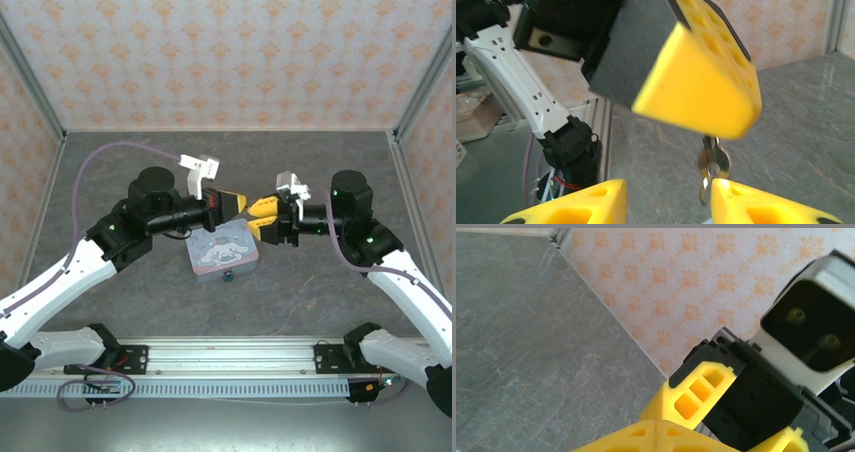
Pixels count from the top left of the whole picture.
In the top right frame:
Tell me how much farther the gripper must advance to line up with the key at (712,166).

I'd say 0.007 m.

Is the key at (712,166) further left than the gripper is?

No.

